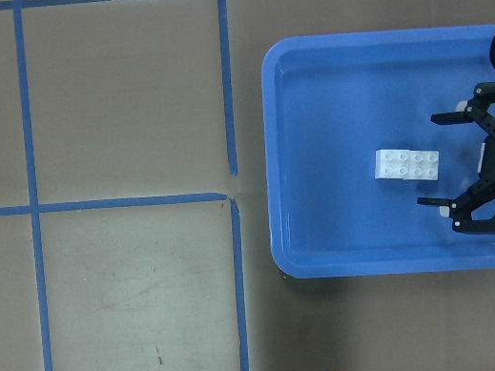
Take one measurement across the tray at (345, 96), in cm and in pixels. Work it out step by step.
Actual size ≈ 26.2 cm
Opposite edges: (386, 31), (402, 272)
Apparent size = √((402 − 386)² + (272 − 31)²) = 242 px
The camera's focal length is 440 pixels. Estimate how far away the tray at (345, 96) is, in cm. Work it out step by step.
Depth = focal length × actual size ÷ apparent size = 440 × 26.2 ÷ 242 = 47.6 cm
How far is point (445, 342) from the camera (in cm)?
53.0
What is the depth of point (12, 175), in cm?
53.2
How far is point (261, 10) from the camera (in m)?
0.511
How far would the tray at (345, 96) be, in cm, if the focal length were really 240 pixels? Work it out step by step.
Depth = focal length × actual size ÷ apparent size = 240 × 26.2 ÷ 242 = 26.0 cm
